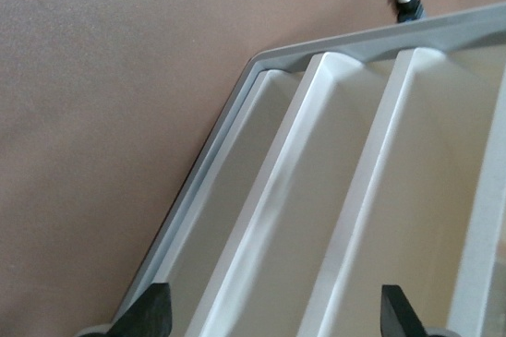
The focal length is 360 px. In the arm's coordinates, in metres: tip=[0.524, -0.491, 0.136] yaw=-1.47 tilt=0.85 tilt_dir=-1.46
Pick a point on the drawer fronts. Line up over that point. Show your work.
Drawer fronts: pixel (369, 210)
Spot straight below the gripper: (136, 246)
Gap right in the picture ≈ 0.060 m
Gap up in the picture ≈ 0.035 m
Picture right, in the arm's axes = (cos(yaw), sin(yaw)) = (cos(-1.47), sin(-1.47)) = (0.101, -0.995)
Picture up, in the arm's axes = (-sin(yaw), cos(yaw)) = (0.995, 0.101)
Move = gap right × picture right + gap up × picture up = 0.060 × (0.101, -0.995) + 0.035 × (0.995, 0.101) = (0.041, -0.056) m
Target = tip + move = (0.524, -0.491) + (0.041, -0.056) = (0.565, -0.547) m
Length of the move = √(0.041² + (-0.056)²) = 0.069 m
Lined up already (within 0.02 m)? 0.069 ≥ 0.02, so no
